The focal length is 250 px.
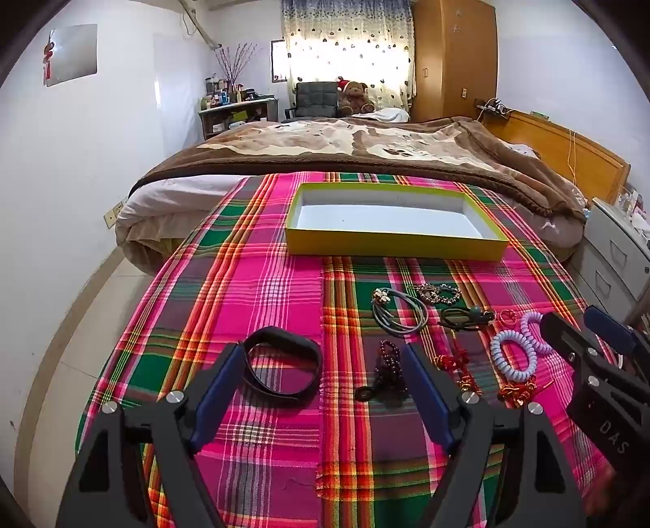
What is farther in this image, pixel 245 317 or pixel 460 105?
pixel 460 105

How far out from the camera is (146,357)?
0.173 m

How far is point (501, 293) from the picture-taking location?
0.227m

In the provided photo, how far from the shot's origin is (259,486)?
10.9 centimetres

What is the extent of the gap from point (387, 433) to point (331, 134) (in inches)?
50.36

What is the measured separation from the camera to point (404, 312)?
21.5cm

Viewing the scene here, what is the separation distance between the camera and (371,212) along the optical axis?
355 millimetres

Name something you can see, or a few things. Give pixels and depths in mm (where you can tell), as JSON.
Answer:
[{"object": "plaid counter", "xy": [284, 284], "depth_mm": 242}, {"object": "black band", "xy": [284, 368]}]

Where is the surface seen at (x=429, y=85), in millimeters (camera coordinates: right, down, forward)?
(982, -1753, 1591)

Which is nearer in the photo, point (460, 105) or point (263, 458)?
point (263, 458)

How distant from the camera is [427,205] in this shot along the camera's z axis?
36.5 centimetres

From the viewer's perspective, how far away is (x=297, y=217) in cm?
33.2

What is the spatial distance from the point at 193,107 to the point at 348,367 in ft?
8.436

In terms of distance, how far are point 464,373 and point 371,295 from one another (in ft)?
0.367

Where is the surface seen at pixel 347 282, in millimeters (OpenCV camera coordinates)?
(26, 3, 245)

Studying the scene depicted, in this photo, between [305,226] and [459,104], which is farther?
[459,104]

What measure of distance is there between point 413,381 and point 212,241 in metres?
0.294

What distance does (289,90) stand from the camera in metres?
2.065
